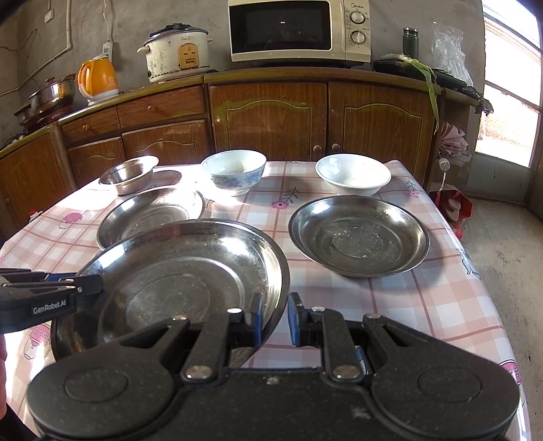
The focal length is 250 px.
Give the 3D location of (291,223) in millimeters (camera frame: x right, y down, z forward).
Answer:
(29, -23, 379)

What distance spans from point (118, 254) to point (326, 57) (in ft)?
2.65

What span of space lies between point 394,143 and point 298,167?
1.277 ft

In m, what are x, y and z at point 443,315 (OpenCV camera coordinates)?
(0.209, 0.094, 0.247)

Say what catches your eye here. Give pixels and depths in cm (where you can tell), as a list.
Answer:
- table (441,299): 26.7 cm
- wooden cabinet (271,115): 73.1 cm
- large steel plate (176,281): 20.1 cm
- rice cooker (176,51): 72.7 cm
- microwave (299,30): 60.4 cm
- steel bowl (129,174)

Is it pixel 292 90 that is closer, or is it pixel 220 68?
pixel 292 90

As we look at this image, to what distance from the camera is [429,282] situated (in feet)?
0.96

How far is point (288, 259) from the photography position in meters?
0.35

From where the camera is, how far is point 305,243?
36.4cm

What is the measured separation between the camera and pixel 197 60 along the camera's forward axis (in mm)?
797

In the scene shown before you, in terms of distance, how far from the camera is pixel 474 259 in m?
0.92

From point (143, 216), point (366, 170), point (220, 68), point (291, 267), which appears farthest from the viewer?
point (220, 68)

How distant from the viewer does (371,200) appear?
1.407ft

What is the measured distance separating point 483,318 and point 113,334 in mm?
394

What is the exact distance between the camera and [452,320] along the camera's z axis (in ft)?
0.78

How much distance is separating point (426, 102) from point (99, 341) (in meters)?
0.94

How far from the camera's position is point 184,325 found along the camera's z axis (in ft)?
0.27

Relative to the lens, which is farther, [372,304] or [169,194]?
[169,194]
